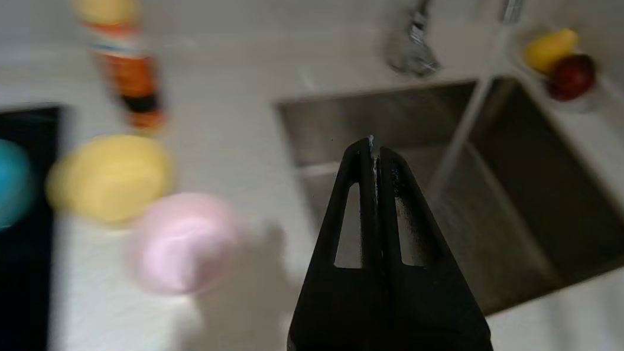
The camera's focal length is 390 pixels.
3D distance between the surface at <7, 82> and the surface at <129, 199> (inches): 11.0
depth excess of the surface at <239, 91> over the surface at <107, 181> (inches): 4.3
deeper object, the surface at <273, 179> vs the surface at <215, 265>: surface at <273, 179>
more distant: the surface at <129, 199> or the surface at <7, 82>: surface at <7, 82>
